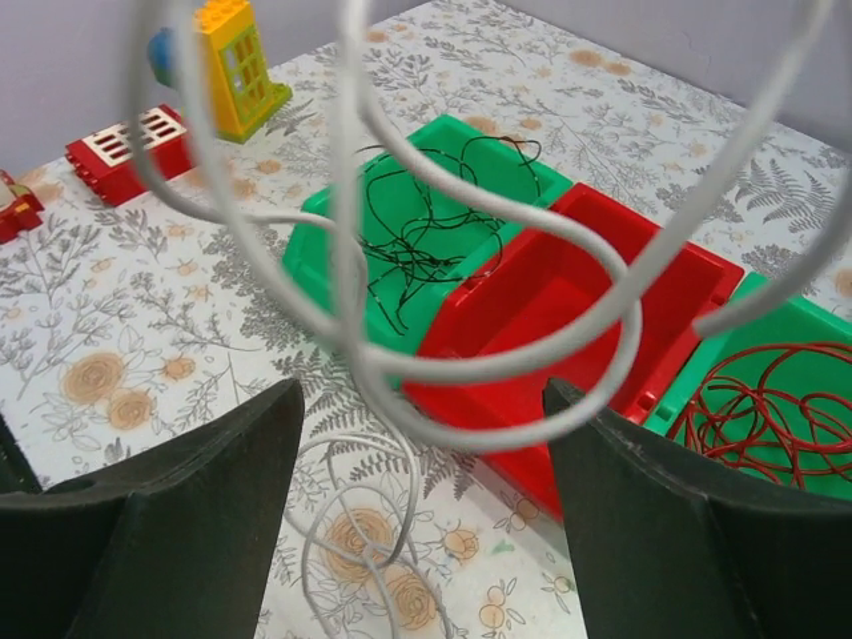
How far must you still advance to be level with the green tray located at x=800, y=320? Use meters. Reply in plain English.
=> The remaining forward travel before the fingers are even with the green tray located at x=800, y=320 is 0.111 m.
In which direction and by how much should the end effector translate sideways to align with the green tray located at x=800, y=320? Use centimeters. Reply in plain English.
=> The left/right gap between the gripper fingers and the green tray located at x=800, y=320 measures 21.3 cm right.
